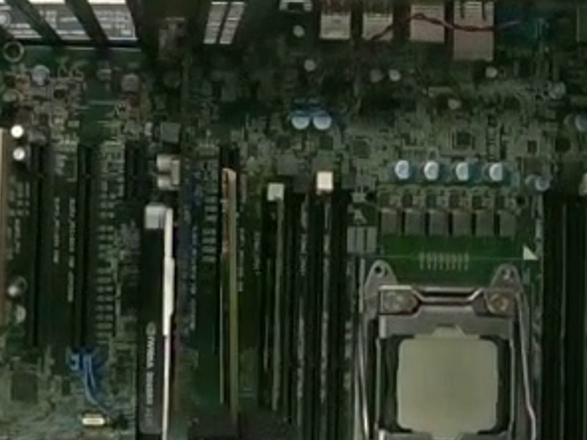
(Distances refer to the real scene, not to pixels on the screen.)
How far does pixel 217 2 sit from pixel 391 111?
0.418 feet

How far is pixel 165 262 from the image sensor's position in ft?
0.894

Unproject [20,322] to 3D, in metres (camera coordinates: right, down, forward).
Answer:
(-0.118, 0.045, 0.334)

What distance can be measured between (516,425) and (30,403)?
21.0 centimetres

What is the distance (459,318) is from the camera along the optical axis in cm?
35.6

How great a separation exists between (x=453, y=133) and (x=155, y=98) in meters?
0.132

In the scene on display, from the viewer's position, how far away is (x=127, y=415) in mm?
343

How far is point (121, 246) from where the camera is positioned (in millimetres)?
337

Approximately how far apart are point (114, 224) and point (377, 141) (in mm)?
121

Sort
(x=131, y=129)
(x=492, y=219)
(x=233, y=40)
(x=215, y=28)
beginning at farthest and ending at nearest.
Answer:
(x=492, y=219) > (x=131, y=129) > (x=233, y=40) > (x=215, y=28)

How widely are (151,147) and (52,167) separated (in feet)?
0.144

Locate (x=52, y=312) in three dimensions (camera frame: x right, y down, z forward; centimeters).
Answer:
(-10.5, 4.0, 33.6)

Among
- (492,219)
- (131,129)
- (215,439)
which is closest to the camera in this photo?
(215,439)

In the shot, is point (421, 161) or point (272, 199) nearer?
point (272, 199)

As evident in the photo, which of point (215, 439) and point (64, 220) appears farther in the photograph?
point (64, 220)

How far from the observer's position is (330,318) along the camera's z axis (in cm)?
35.2

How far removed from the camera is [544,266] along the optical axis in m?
0.366

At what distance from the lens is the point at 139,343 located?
0.902 feet

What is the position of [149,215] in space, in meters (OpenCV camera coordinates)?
(-0.052, -0.002, 0.281)

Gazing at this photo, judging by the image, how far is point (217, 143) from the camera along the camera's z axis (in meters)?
0.343

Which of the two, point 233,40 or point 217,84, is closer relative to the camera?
point 233,40

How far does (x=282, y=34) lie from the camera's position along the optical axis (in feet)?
1.129

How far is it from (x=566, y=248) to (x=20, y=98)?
0.815 ft
